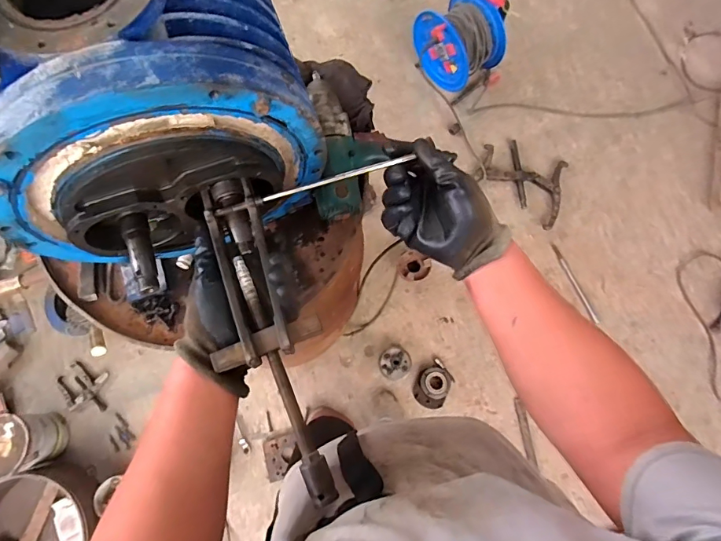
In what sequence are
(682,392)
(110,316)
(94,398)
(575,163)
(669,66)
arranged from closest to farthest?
(110,316), (94,398), (682,392), (575,163), (669,66)

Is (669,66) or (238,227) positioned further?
(669,66)

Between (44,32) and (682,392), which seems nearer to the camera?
(44,32)

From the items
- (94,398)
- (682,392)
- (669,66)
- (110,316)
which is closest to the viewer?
(110,316)

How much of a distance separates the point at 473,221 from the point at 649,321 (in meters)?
1.543

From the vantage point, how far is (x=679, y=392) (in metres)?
1.658

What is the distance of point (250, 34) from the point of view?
430 mm

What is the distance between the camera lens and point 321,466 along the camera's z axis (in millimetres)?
416

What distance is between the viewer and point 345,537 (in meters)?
0.374

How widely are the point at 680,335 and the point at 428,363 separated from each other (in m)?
0.948

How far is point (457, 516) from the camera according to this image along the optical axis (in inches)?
14.09

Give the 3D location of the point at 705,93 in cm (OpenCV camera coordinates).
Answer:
(154.0, -79.8, 201.2)

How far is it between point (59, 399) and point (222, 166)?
1.546 m

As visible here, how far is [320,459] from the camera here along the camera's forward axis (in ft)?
1.369

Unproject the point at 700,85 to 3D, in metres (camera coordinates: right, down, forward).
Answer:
(1.545, -0.846, 2.049)

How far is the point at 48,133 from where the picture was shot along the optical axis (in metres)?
0.333

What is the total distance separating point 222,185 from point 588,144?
183.7cm

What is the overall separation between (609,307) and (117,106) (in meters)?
1.742

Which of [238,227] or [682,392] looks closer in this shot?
[238,227]

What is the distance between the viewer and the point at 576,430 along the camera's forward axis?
1.405 feet

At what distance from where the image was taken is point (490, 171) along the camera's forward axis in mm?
1780

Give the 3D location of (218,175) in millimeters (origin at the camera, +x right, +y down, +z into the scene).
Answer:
(-149, -100, 446)

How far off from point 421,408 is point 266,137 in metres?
1.250
